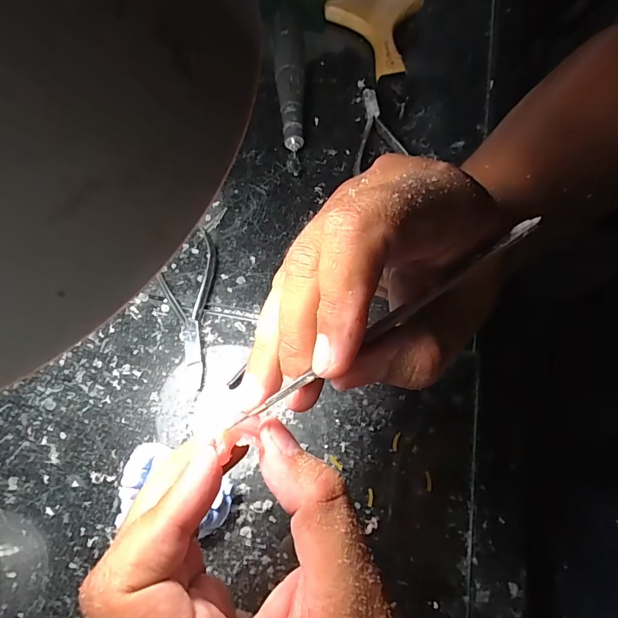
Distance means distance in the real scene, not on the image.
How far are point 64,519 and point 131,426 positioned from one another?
0.218 ft

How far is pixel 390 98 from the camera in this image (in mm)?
385

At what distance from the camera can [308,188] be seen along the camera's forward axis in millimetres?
358

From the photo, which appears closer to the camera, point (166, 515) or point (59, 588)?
point (166, 515)

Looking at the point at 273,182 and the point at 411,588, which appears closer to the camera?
the point at 411,588

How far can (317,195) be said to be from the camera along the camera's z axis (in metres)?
0.36

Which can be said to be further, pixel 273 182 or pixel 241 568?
pixel 273 182

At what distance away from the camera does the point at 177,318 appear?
1.008ft

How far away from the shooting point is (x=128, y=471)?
0.24m

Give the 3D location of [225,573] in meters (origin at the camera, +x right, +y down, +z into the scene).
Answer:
(-0.050, 0.157, 0.244)

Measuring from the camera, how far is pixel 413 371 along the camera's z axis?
156 millimetres

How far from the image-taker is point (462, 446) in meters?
0.28

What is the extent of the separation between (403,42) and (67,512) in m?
0.48

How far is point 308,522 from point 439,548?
0.15 meters

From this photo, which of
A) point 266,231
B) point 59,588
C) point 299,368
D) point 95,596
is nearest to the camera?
point 95,596

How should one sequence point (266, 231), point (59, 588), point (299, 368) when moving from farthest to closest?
point (266, 231), point (59, 588), point (299, 368)

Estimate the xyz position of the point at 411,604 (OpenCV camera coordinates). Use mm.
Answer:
(59, 171, 240)

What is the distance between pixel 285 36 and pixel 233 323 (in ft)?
0.88

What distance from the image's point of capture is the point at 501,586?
0.25m

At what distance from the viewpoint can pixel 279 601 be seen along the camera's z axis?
0.14 m

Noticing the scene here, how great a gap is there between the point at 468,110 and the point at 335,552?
38.2 centimetres

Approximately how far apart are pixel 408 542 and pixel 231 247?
24.1cm

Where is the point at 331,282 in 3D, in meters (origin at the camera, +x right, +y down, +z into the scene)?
(0.007, -0.009, 0.140)
